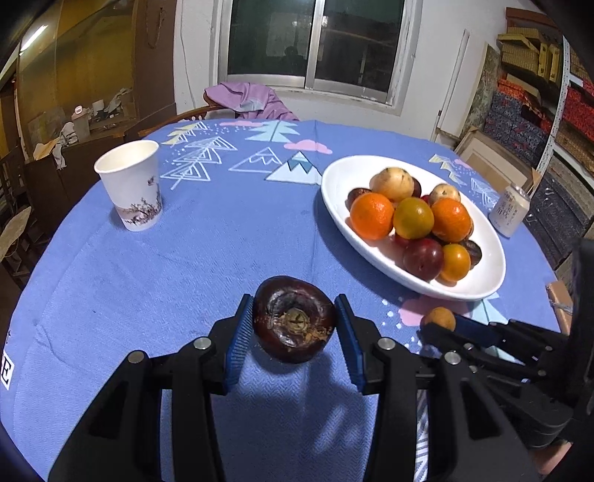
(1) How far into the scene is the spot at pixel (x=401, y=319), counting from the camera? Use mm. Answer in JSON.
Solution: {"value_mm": 173}
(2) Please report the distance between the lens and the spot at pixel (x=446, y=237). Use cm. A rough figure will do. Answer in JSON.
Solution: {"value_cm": 19}
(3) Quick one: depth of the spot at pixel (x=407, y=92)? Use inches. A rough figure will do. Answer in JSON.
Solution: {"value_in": 41}
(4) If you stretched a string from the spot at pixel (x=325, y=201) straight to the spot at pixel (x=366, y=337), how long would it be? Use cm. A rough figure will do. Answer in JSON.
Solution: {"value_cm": 15}
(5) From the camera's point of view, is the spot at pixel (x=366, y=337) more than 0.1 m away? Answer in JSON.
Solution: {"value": false}
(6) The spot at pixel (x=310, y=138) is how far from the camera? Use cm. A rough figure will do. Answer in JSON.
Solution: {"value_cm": 42}
